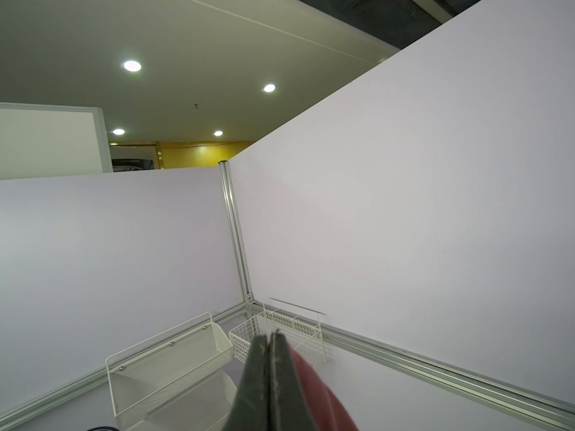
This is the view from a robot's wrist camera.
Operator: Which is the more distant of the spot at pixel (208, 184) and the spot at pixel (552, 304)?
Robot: The spot at pixel (208, 184).
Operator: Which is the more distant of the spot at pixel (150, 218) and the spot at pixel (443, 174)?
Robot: The spot at pixel (150, 218).
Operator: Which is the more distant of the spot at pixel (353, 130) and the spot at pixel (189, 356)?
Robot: The spot at pixel (189, 356).
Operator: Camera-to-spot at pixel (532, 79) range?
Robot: 33.8cm.
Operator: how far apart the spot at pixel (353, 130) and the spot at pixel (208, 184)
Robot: 58.6cm.
